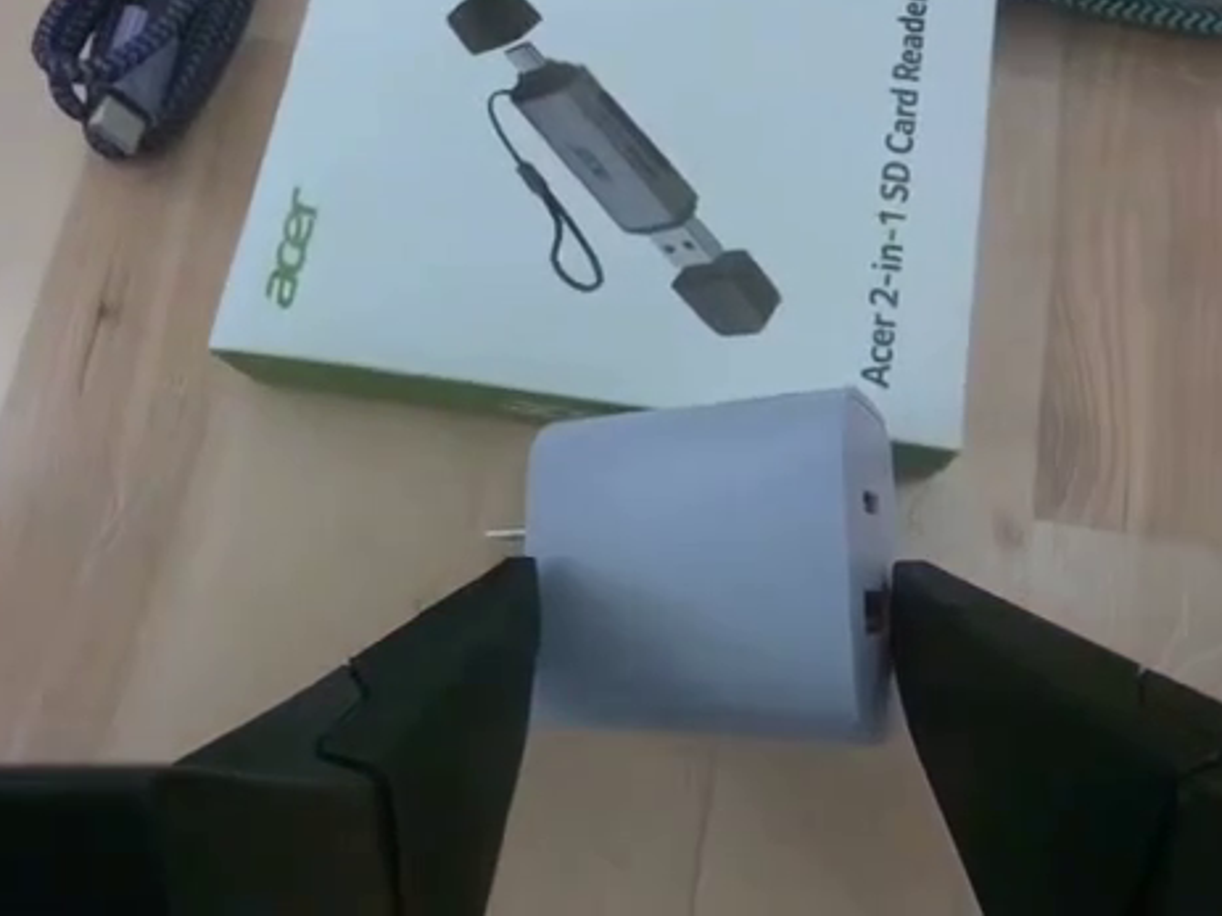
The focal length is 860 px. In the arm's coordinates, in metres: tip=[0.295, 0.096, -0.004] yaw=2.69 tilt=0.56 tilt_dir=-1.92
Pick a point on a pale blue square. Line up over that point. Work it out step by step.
Pale blue square: pixel (706, 600)
Going straight down, the gripper lands at: (716, 588)
Error right in the image ≈ -0.001 m
Error up in the image ≈ -0.002 m
Image right, in the arm's axes = (cos(yaw), sin(yaw)) = (cos(2.69), sin(2.69)) = (-0.900, 0.436)
Image up, in the arm's axes = (-sin(yaw), cos(yaw)) = (-0.436, -0.900)
Move = error right · image right + error up · image up = -0.001 · (-0.900, 0.436) + (-0.002) · (-0.436, -0.900) = (0.002, 0.001) m
Target = tip + move = (0.295, 0.096) + (0.002, 0.001) = (0.297, 0.097) m
Distance to move = √(0.002² + 0.001²) = 0.002 m
Lined up to begin with (within 0.02 m)? 0.002 < 0.02, so yes
